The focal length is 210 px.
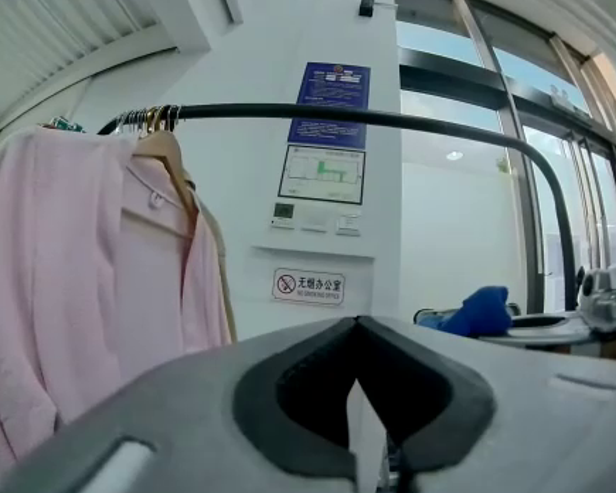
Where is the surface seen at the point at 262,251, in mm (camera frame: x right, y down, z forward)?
(-159, 18, 768)

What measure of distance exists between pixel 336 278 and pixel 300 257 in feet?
0.467

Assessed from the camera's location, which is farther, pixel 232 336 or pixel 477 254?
pixel 477 254

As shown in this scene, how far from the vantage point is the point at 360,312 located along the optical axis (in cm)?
71.8

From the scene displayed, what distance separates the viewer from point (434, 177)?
99.2cm

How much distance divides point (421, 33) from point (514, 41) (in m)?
1.366

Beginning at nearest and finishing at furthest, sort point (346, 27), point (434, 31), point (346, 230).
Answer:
point (346, 230)
point (346, 27)
point (434, 31)

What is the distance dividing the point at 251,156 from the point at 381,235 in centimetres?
56.8

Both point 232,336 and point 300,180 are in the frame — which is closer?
point 232,336

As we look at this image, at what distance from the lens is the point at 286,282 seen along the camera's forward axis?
2.499 feet

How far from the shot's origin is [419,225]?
3.199 feet

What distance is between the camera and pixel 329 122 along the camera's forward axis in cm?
74.1

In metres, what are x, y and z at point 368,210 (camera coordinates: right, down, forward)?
(0.207, -0.123, 0.703)

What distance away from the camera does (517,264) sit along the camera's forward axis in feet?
2.902

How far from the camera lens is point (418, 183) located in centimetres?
99.8

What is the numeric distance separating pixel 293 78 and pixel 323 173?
498 millimetres

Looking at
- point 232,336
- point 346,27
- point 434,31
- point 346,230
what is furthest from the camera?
point 434,31

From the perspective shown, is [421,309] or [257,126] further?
[421,309]

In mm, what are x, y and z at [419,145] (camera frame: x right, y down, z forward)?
(629, -581, 1023)

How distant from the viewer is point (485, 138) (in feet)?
0.872

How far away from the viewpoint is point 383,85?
0.733 meters

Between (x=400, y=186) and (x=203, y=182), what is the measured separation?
753 millimetres

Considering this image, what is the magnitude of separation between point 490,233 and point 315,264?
100.8cm
